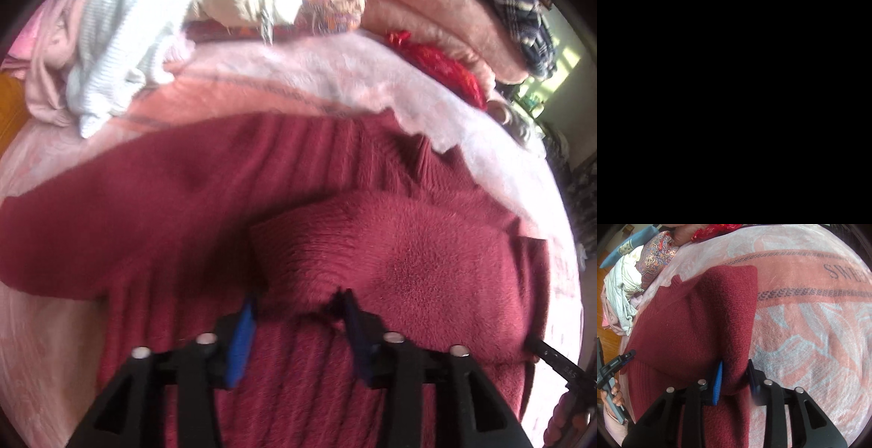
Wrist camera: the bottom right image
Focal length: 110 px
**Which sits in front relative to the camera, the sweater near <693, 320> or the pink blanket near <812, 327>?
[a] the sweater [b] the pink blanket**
b

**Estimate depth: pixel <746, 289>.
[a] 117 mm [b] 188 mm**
a

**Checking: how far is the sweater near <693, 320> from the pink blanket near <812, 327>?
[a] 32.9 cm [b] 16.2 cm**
b

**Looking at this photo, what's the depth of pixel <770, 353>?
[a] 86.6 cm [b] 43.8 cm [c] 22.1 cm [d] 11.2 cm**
d

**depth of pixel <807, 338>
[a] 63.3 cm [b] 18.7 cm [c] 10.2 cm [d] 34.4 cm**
c

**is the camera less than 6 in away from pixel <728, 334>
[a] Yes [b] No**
a

